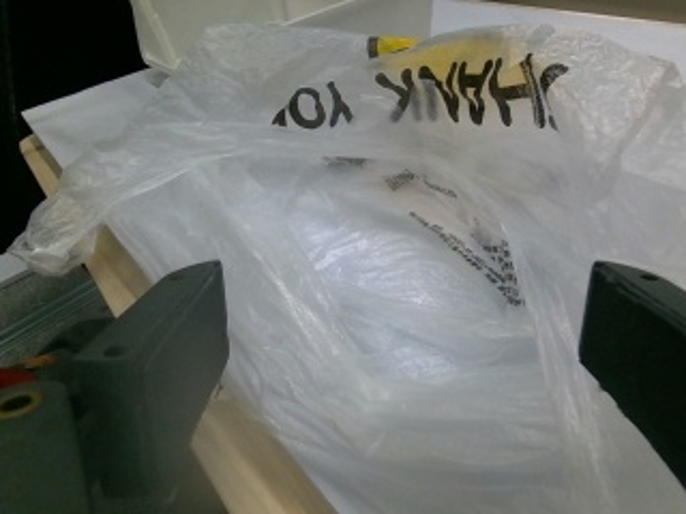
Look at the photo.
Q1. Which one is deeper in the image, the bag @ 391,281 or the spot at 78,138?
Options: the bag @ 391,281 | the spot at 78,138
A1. the spot at 78,138

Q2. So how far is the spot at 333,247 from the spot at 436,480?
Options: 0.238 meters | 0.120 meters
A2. 0.120 meters

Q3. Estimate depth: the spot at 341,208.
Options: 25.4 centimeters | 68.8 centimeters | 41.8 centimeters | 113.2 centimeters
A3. 25.4 centimeters

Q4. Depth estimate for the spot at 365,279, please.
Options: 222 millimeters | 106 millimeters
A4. 222 millimeters

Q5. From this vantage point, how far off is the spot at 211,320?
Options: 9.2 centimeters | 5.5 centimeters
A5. 9.2 centimeters

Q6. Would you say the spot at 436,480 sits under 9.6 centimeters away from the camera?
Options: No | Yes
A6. No

